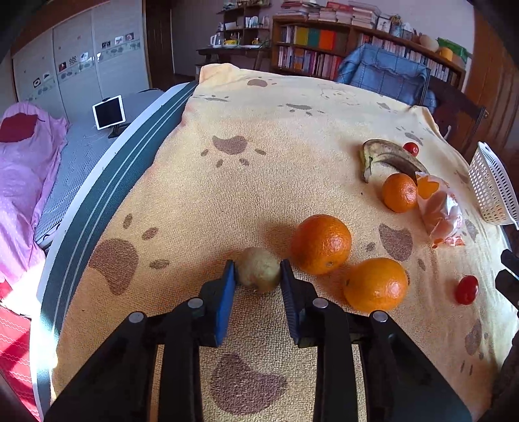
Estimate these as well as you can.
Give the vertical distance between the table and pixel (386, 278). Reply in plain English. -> It's 3.0 cm up.
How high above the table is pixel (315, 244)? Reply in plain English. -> It's 2.9 cm up.
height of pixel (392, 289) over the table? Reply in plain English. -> It's 2.8 cm up.
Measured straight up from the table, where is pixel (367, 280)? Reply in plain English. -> It's 2.7 cm up.
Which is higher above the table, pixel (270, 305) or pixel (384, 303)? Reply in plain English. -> Pixel (384, 303) is higher.
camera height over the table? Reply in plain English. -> The camera is at 12.3 cm.
